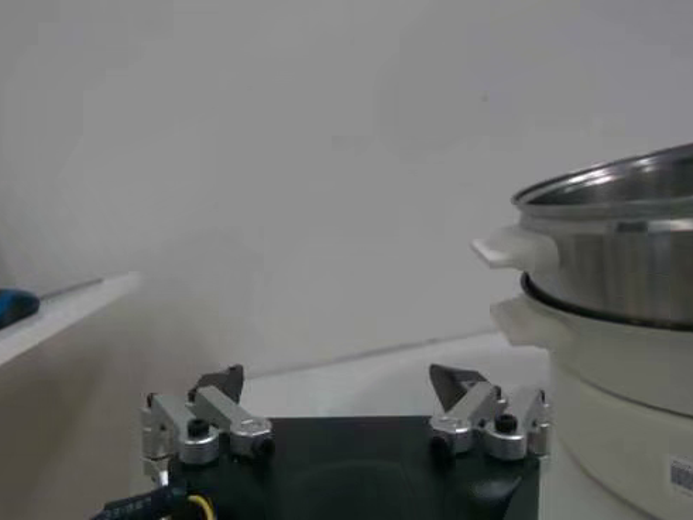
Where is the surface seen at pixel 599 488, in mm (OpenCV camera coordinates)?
(190, 172, 360)

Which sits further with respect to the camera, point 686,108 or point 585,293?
point 686,108

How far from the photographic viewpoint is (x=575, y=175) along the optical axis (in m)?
0.453

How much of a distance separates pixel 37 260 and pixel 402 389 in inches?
23.48

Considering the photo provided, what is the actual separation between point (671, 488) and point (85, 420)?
2.620 ft

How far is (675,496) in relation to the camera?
0.297 m

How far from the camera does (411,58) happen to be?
0.632 m

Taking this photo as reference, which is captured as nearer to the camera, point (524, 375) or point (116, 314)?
point (524, 375)

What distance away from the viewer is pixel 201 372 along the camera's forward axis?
727mm

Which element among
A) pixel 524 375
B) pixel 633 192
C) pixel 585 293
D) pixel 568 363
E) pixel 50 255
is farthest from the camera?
pixel 50 255

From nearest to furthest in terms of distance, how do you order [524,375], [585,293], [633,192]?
1. [585,293]
2. [633,192]
3. [524,375]

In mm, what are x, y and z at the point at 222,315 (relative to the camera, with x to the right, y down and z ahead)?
(-194, 86, 708)

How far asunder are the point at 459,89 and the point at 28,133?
24.95 inches

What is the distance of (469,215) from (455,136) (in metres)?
0.111

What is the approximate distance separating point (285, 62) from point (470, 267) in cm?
38.9

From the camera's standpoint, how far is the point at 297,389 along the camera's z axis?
64.6cm

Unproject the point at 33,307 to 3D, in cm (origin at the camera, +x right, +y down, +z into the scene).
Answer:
(-32.6, 4.9, 45.5)

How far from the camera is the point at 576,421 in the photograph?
1.191 ft

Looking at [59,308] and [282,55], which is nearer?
[59,308]

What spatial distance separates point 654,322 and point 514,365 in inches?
12.51

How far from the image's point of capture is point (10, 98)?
65.7cm

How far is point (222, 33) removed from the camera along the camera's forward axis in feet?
2.078

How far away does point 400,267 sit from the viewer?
685mm
